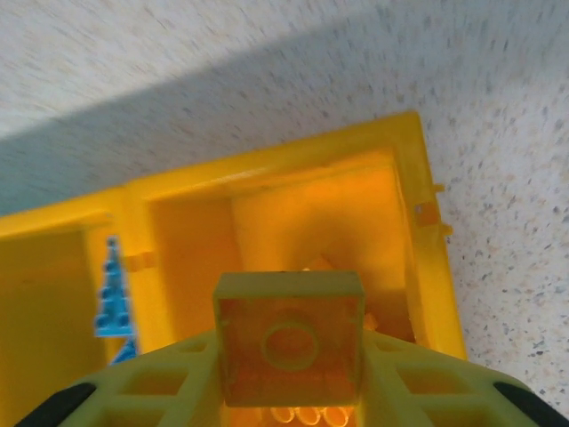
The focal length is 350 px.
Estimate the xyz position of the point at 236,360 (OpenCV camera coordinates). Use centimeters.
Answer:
(-1.1, 3.3, 7.9)

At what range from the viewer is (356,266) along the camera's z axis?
0.20m

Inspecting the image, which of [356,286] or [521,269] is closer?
[356,286]

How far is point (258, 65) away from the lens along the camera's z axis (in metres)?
0.21

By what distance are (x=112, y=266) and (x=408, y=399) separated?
0.624 feet

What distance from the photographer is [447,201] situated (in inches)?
7.21

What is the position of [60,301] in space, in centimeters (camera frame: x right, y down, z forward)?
(-15.0, 5.6, 22.8)

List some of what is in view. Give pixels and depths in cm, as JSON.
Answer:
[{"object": "yellow brick", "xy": [289, 342], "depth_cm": 7.9}]

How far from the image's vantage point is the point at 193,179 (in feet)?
0.45

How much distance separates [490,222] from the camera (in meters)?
0.18

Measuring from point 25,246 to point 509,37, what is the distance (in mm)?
298

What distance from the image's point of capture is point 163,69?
227 millimetres

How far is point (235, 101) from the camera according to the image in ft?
0.70

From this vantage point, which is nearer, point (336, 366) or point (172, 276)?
point (336, 366)

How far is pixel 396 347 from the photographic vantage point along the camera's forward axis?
0.256 feet

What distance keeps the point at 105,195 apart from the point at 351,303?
0.404ft

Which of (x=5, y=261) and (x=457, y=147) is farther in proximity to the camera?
(x=5, y=261)

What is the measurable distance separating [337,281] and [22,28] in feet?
1.04
